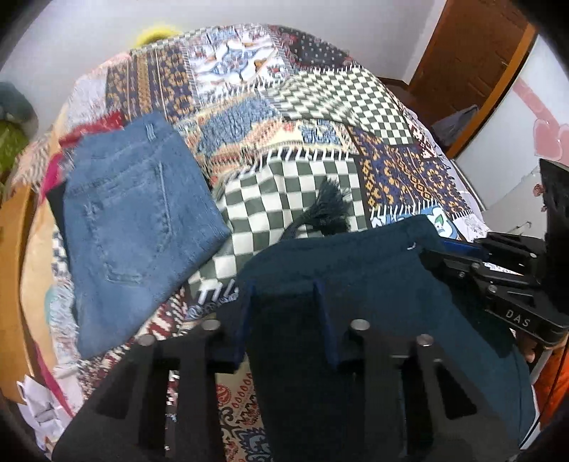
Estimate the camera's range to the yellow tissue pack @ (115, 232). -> No yellow tissue pack in view, so I can't say.
